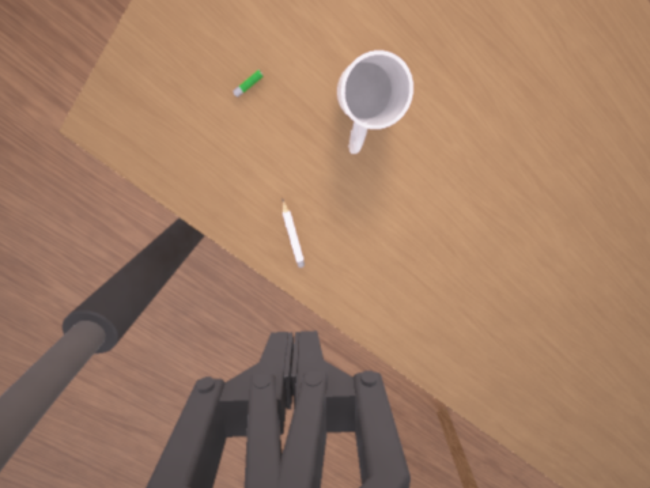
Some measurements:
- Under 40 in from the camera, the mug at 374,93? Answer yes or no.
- Yes
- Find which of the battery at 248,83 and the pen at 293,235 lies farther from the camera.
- The pen
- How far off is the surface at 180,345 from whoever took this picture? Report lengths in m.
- 1.39 m
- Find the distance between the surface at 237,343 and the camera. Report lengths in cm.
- 138 cm
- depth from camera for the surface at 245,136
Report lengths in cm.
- 48 cm
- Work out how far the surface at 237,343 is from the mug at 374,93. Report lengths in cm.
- 118 cm
